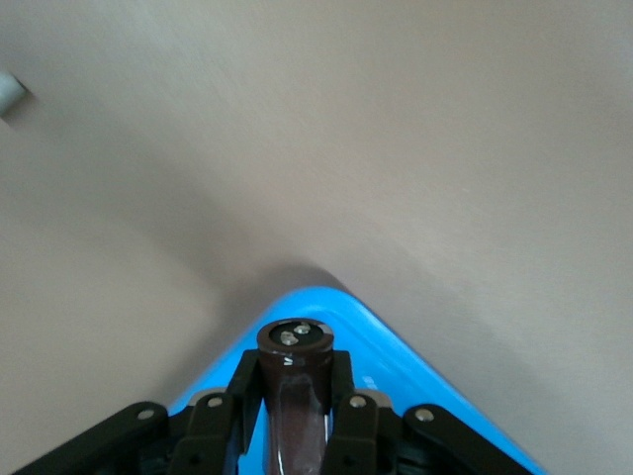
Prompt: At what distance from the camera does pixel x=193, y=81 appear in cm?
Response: 23.5

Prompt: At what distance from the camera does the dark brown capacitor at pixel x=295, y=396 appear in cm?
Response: 14.0

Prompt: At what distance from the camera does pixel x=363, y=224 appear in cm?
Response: 25.3

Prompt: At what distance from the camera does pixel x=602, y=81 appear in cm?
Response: 24.5

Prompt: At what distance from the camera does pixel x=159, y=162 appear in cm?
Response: 24.2

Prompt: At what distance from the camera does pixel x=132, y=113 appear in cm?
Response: 23.7

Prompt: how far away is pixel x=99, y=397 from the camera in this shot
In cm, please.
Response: 26.6

